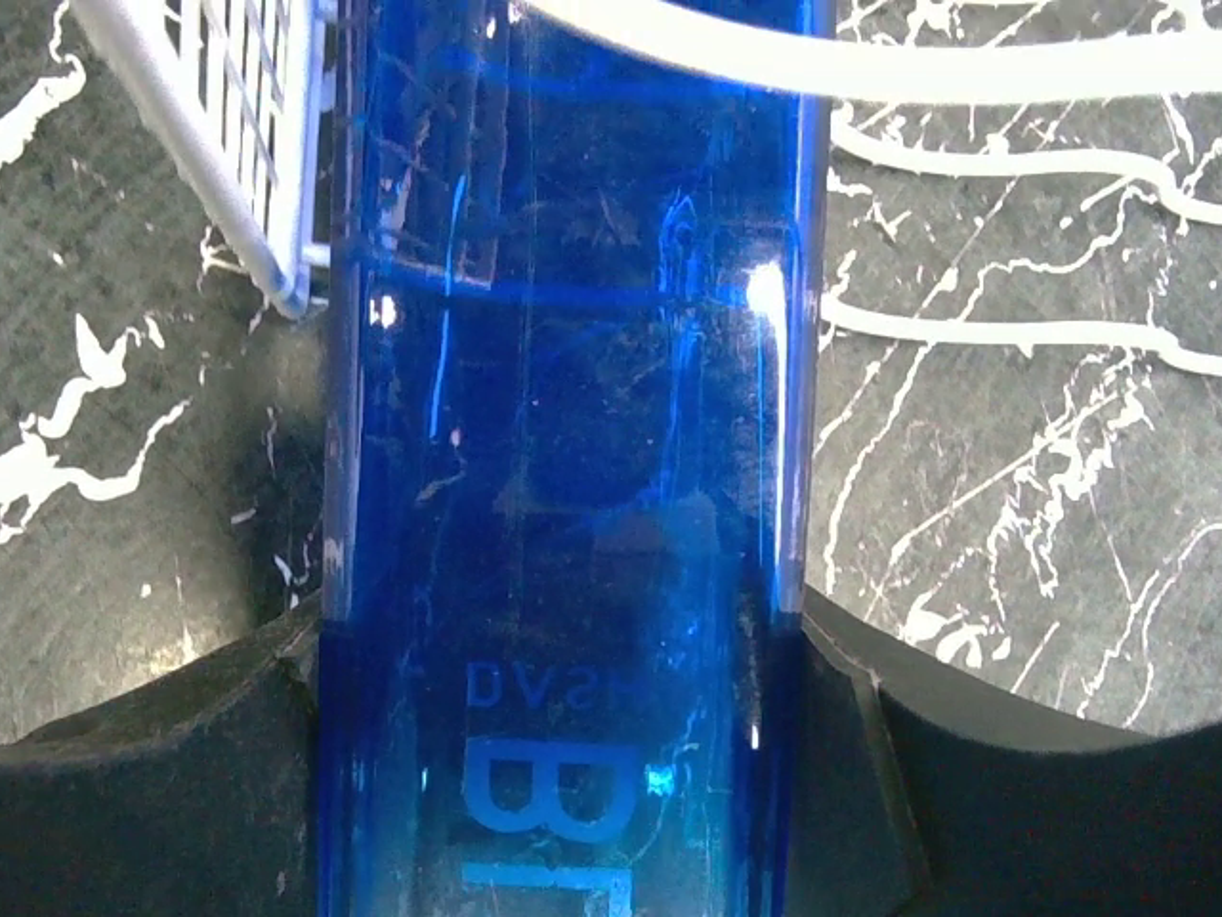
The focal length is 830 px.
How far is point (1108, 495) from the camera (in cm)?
21.1
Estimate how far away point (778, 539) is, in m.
0.104
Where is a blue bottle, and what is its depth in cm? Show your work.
Position in the image: (577, 253)
Opposite edges: (330, 455), (807, 470)
Apparent span = sqrt((807 - 330)**2 + (470 - 455)**2) = 477 px
Actual span ~ 6.0 cm
Distance = focal length * actual span / apparent span = 830 * 6.0 / 477 = 10.4 cm
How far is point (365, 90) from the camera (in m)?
0.099
